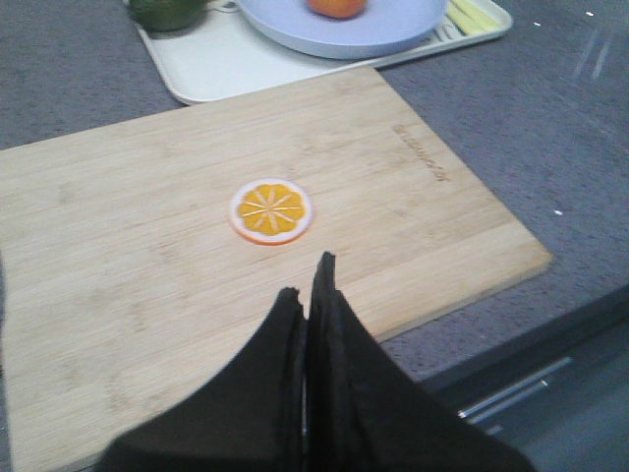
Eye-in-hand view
The distance from the camera to the surface at (22,24) is 20 inches.
From the lens, the surface at (335,171) is about 14 inches away.
The depth at the surface at (337,276) is 12 inches.
Going straight from the surface at (335,171) to the surface at (337,276) covers 4 inches.
Depth comparison of the surface at (80,69) and the surface at (116,198): the farther is the surface at (80,69).
Measured from the camera, the surface at (22,259) is 12 inches away.
The surface at (202,374) is at a depth of 10 inches.
Measured point to point, the surface at (22,24) and the surface at (80,69) are 4 inches apart.
